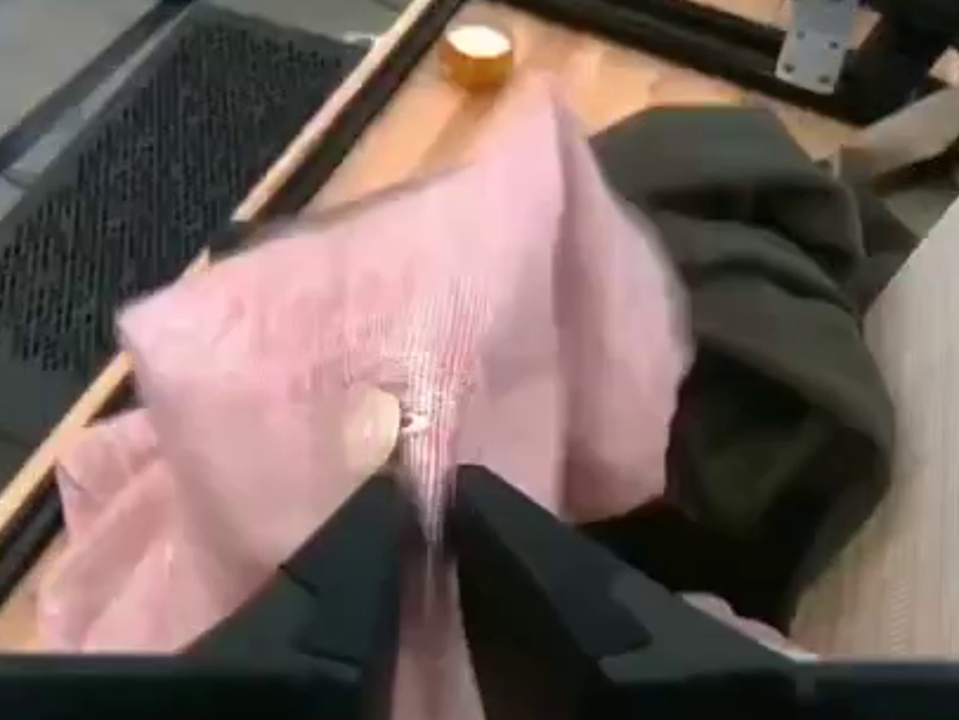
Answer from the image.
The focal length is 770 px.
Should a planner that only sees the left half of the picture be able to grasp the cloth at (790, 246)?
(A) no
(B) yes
A
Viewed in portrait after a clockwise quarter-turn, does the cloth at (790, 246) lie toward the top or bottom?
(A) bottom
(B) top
A
